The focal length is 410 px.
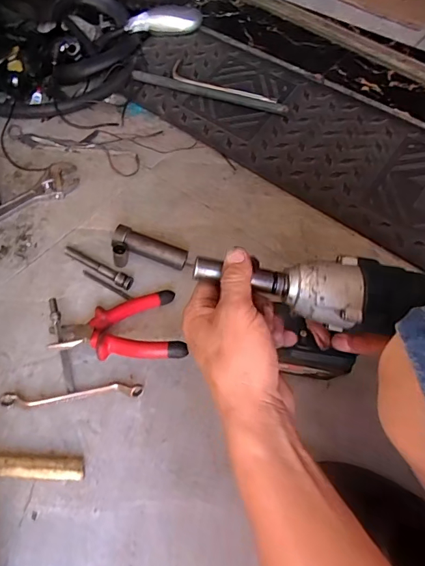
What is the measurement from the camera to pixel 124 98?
87.0 cm

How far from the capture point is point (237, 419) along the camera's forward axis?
304 millimetres

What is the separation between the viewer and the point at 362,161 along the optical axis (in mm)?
797

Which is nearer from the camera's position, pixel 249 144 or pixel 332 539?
pixel 332 539

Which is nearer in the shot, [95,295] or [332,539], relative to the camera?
[332,539]

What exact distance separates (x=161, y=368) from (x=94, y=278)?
17.7 cm

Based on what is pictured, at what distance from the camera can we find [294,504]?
0.899 feet

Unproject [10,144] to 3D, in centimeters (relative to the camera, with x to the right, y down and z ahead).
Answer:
(-41.7, -28.7, 75.0)

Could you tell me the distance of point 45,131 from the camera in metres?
0.784

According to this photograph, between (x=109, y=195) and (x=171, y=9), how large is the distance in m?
0.521

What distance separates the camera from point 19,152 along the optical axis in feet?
2.451

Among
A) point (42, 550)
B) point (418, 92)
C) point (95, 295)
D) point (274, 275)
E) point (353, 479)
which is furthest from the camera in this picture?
point (418, 92)

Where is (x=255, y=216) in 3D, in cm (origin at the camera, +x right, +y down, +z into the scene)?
(7.1, -12.9, 75.2)

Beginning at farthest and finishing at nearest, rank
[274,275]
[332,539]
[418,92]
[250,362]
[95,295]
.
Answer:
1. [418,92]
2. [95,295]
3. [274,275]
4. [250,362]
5. [332,539]

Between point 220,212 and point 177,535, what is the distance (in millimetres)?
471

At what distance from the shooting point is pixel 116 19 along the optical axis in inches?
34.87

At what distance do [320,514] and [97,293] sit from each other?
0.454 meters

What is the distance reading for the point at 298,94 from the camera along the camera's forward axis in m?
0.839

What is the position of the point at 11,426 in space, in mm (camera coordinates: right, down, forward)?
(-263, 178, 535)

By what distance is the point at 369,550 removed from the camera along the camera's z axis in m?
0.275

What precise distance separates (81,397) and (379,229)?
56.3 centimetres

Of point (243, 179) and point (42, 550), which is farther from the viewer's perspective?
point (243, 179)

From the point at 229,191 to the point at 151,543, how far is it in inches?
21.19
